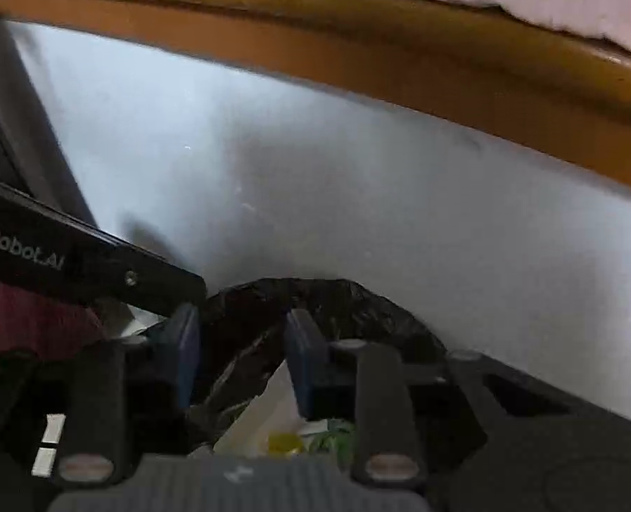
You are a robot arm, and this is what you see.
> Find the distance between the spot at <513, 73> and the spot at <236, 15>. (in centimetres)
Approx. 15.3 cm
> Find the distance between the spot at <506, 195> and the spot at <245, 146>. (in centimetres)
Approx. 20.0 cm
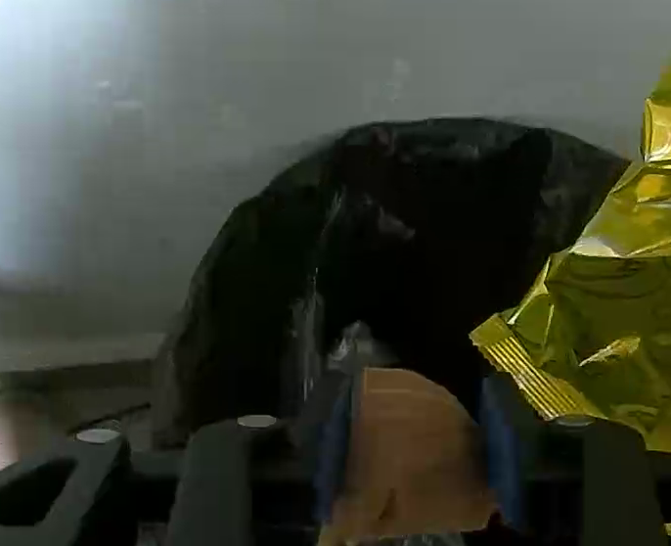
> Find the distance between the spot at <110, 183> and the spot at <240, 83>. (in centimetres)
Approx. 10.3 cm
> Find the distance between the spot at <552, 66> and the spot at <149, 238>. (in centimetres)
Approx. 24.8 cm
